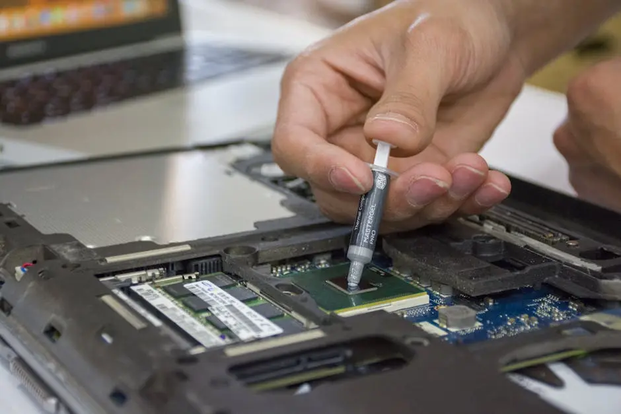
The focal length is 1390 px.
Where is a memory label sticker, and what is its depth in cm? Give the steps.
Location: (234, 312)
Edges: (189, 283), (270, 336)
Apparent size = sqrt((270 - 189)^2 + (336 - 283)^2) = 97 px
Real size: about 2.8 cm
Distance = focal length * real size / apparent size = 1390 * 2.8 / 97 = 40.1 cm
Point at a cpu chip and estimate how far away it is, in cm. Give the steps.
Location: (363, 299)
Edges: (283, 278), (427, 298)
Apparent size = sqrt((427 - 283)^2 + (298 - 278)^2) = 145 px
Real size: about 4.5 cm
Distance = focal length * real size / apparent size = 1390 * 4.5 / 145 = 43.1 cm
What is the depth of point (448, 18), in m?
0.511
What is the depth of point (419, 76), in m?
0.479
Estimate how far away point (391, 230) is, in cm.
47.2
